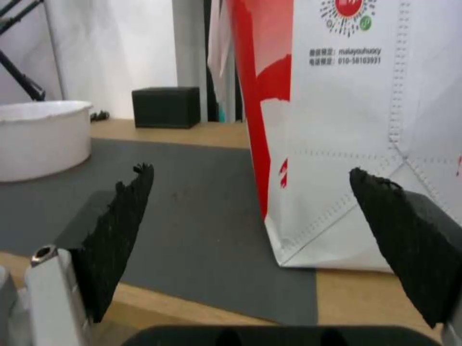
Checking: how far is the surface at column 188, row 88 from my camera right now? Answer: The camera is 0.804 m from the surface at column 188, row 88.
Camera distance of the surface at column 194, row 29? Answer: About 0.982 m.
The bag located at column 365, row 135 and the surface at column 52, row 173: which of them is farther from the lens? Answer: The surface at column 52, row 173 is further.
